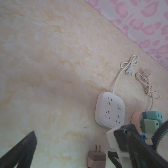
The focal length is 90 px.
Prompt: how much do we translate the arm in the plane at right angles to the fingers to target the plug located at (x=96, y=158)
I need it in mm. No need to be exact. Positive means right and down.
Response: 39, 166

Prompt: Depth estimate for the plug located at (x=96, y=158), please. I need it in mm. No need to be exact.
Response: 228

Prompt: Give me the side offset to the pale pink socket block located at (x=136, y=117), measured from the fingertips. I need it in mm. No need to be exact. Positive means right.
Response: 207

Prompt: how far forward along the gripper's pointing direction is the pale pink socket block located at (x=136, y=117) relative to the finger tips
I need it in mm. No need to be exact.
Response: 192

